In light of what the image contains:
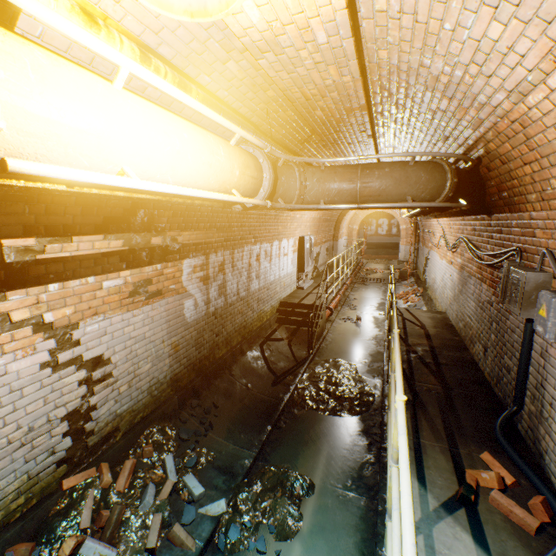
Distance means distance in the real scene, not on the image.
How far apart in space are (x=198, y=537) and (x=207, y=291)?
3.32m

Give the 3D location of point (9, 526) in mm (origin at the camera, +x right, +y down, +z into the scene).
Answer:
(-2410, 2238, 2500)

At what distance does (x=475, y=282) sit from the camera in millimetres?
5047

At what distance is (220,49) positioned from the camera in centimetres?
231

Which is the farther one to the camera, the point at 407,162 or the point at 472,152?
the point at 472,152

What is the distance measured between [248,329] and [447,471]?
476cm

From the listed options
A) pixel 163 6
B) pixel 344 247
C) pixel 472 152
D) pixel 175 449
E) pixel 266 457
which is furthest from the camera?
pixel 344 247

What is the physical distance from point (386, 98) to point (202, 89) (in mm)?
2112

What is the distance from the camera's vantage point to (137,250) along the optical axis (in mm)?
3482

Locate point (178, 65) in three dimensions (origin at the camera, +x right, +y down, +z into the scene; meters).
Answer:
(-0.83, -1.77, 2.32)

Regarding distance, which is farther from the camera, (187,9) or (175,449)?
(175,449)

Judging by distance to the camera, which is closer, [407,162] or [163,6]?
[163,6]

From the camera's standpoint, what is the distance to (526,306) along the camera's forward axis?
277 centimetres

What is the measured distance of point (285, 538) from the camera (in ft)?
9.93

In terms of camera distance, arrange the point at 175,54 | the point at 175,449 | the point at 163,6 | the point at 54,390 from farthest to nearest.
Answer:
the point at 175,449 → the point at 54,390 → the point at 175,54 → the point at 163,6

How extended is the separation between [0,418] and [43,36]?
2943mm

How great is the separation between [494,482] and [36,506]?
14.0 feet

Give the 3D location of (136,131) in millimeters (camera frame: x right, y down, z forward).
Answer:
(-649, -673, 1278)

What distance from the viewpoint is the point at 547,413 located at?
269 cm

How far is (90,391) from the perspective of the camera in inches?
124

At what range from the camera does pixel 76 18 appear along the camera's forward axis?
4.30ft

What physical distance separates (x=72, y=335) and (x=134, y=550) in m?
2.18

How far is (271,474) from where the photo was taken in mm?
3717
